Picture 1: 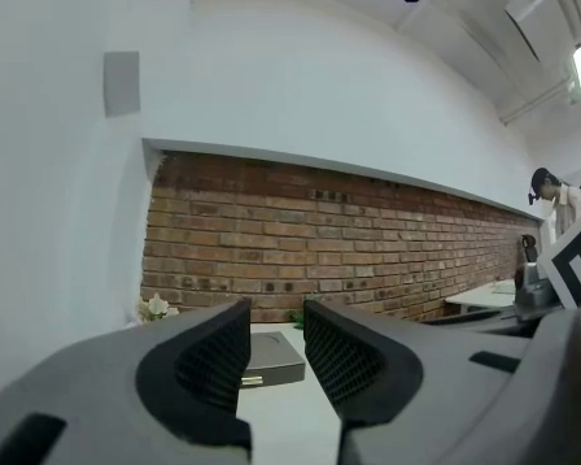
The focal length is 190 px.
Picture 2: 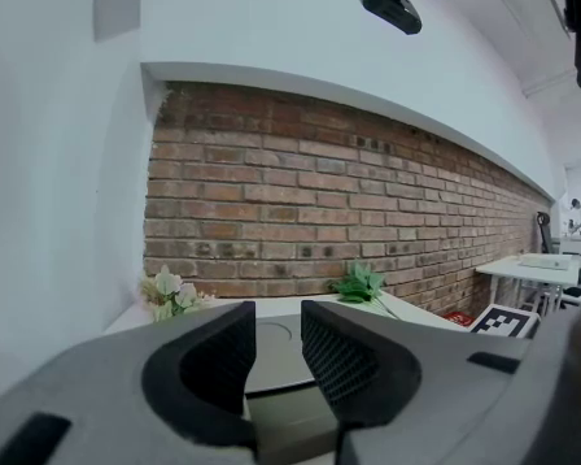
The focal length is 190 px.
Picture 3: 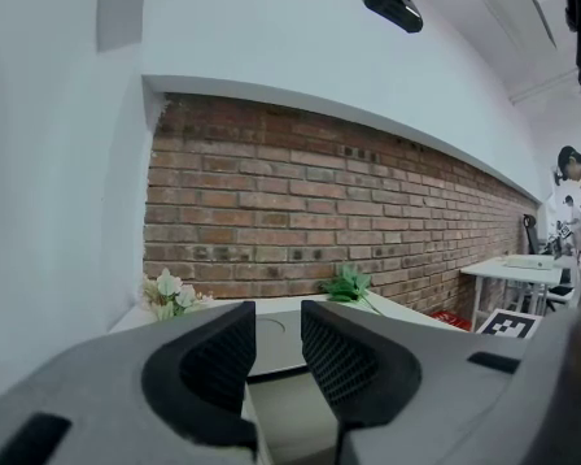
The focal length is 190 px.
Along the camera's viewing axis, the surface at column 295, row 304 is 0.619 m out.
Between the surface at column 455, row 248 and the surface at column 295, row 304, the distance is 1.091 m.
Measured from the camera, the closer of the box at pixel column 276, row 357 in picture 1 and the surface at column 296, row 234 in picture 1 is the box at pixel column 276, row 357 in picture 1.
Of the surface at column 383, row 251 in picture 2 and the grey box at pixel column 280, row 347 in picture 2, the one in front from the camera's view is the grey box at pixel column 280, row 347 in picture 2.
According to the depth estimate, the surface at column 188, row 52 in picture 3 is 0.385 m from the camera.
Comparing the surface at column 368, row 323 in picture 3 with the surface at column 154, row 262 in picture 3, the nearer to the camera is the surface at column 368, row 323 in picture 3.
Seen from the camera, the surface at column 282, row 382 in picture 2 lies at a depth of 0.219 m.
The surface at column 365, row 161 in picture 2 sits 0.690 m from the camera.
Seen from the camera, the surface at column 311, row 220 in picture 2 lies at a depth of 0.639 m.
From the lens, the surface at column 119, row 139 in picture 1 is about 0.470 m away.
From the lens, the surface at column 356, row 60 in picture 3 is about 0.569 m away.
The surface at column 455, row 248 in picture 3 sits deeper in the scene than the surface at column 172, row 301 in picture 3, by 0.597 m.
